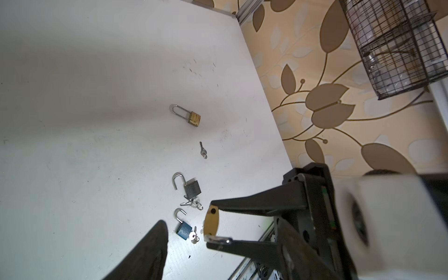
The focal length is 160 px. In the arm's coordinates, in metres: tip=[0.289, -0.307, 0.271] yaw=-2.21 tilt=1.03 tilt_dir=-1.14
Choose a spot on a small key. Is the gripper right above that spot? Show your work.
Small key: pixel (203, 150)
Where the gripper would land: (133, 215)
Offset right in the image ≈ 0.131 m
Offset up in the image ≈ 0.139 m
Image right, in the arm's axes = (cos(yaw), sin(yaw)) = (cos(-2.21), sin(-2.21)) = (-0.597, -0.803)
Image up, in the arm's axes = (-sin(yaw), cos(yaw)) = (0.803, -0.597)
Move = offset right · image right + offset up · image up = 0.131 · (-0.597, -0.803) + 0.139 · (0.803, -0.597) = (0.033, -0.188) m
New position = tip + move = (0.289, -0.307) + (0.033, -0.188) = (0.322, -0.495) m
Length of the move = √(0.033² + (-0.188)²) = 0.191 m
Lined up (within 0.02 m)? 0.191 ≥ 0.02, so no
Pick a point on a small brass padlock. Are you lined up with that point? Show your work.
Small brass padlock: pixel (193, 120)
Where the gripper would land: (133, 215)
Offset right in the image ≈ 0.093 m
Offset up in the image ≈ 0.201 m
Image right, in the arm's axes = (cos(yaw), sin(yaw)) = (cos(-2.21), sin(-2.21)) = (-0.597, -0.803)
Image up, in the arm's axes = (-sin(yaw), cos(yaw)) = (0.803, -0.597)
Move = offset right · image right + offset up · image up = 0.093 · (-0.597, -0.803) + 0.201 · (0.803, -0.597) = (0.106, -0.195) m
New position = tip + move = (0.289, -0.307) + (0.106, -0.195) = (0.395, -0.502) m
Length of the move = √(0.106² + (-0.195)²) = 0.222 m
Lined up (within 0.02 m)? 0.222 ≥ 0.02, so no
